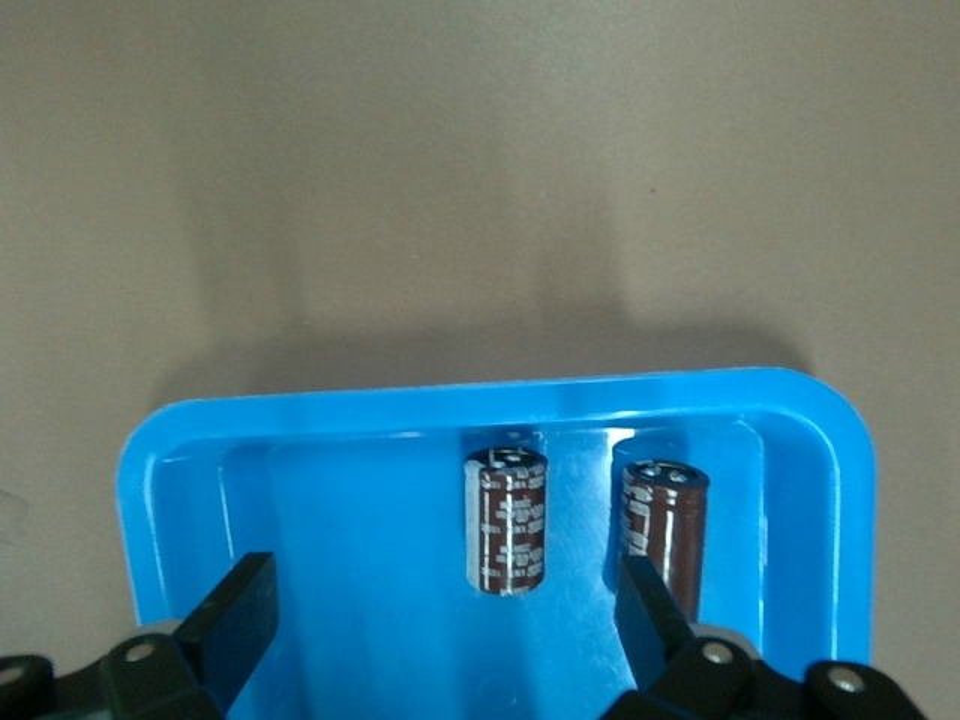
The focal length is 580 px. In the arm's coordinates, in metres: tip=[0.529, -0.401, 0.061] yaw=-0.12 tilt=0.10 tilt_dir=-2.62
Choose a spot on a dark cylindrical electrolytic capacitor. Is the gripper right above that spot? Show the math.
Dark cylindrical electrolytic capacitor: pixel (504, 476)
Going straight down, the gripper lands at: (464, 524)
Offset right in the image ~ 0.015 m
Offset up in the image ~ 0.019 m
Image right, in the arm's axes = (cos(yaw), sin(yaw)) = (cos(-0.12), sin(-0.12)) = (0.993, -0.120)
Image up, in the arm's axes = (-sin(yaw), cos(yaw)) = (0.120, 0.993)
Move = offset right * image right + offset up * image up = 0.015 * (0.993, -0.120) + 0.019 * (0.120, 0.993) = (0.017, 0.017) m
Goal = tip + move = (0.529, -0.401) + (0.017, 0.017) = (0.546, -0.384) m
Distance to move = sqrt(0.017**2 + 0.017**2) = 0.024 m
Lined up (within 0.02 m)? 0.024 >= 0.02, so no
